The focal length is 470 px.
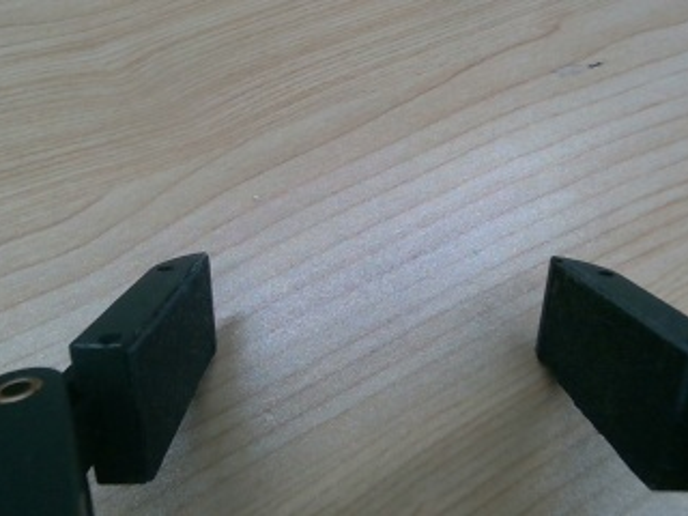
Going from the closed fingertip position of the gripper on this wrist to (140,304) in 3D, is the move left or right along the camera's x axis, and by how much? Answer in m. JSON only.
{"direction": "left", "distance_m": 0.037}

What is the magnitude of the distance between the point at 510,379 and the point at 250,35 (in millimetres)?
145

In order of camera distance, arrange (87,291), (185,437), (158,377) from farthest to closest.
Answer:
(87,291) → (185,437) → (158,377)

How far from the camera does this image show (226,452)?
108 millimetres

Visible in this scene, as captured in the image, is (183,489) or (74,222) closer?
(183,489)

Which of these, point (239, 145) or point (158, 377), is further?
point (239, 145)

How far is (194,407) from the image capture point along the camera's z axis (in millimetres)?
91

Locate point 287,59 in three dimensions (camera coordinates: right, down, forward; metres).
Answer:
(-0.020, -0.071, 0.164)

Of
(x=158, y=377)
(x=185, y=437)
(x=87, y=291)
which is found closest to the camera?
(x=158, y=377)

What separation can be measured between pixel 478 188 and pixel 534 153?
0.077 ft

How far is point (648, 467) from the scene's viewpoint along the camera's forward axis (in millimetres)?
69

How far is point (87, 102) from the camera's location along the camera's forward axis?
15.4cm

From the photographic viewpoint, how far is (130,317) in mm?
63

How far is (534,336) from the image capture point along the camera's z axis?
107 millimetres

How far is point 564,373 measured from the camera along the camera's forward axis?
88 mm

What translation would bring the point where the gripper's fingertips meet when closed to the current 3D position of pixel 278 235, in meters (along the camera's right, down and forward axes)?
(-0.026, -0.013, 0.022)

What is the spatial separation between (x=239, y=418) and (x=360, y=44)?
0.438 feet

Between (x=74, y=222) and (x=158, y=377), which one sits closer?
(x=158, y=377)

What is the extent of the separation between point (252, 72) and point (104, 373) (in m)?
0.132

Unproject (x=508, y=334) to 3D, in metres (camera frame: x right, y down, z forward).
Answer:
(0.043, 0.020, 0.124)

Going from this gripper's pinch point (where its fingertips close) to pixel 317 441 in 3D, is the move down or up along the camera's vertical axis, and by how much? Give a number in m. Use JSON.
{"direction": "down", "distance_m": 0.037}

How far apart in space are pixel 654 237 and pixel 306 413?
11.2cm

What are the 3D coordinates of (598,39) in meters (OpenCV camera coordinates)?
(0.093, -0.080, 0.172)

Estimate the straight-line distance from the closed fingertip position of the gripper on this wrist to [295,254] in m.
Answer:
0.029

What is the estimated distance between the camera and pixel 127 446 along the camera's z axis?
60 millimetres

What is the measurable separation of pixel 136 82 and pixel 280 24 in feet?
0.186

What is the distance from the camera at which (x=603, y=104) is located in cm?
15.9
